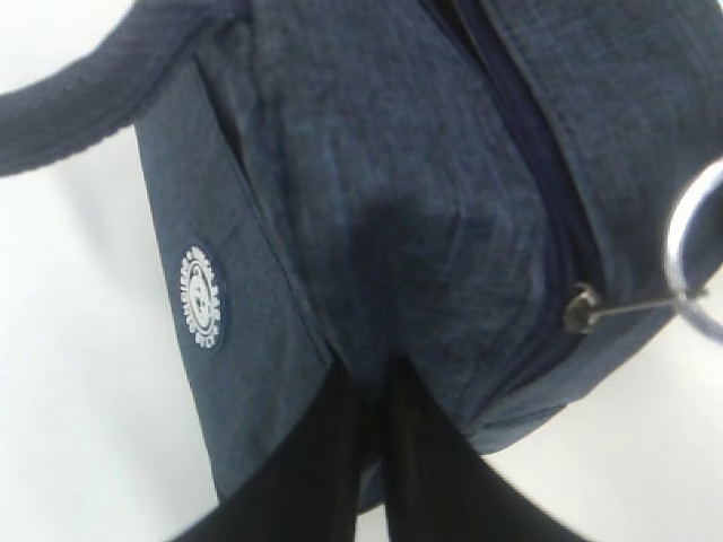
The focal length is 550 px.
Work out how far the surface at <604, 456> is from the camera's viewpoint. Give it in metres. Leave out the unit.
=> 0.262
Which of the surface at <55, 244> or the surface at <453, 524> is the shorter distance from the camera?
=> surface at <453, 524>
What's the camera's distance to the surface at <515, 448> in metres? Leave out the unit.
=> 0.253
Between the surface at <603, 503> and the surface at <612, 504>, how far is it in metres? Leave out the unit.
=> 0.004
What depth does the camera see the surface at <603, 503> at in metres? Leave out the unit.
=> 0.253
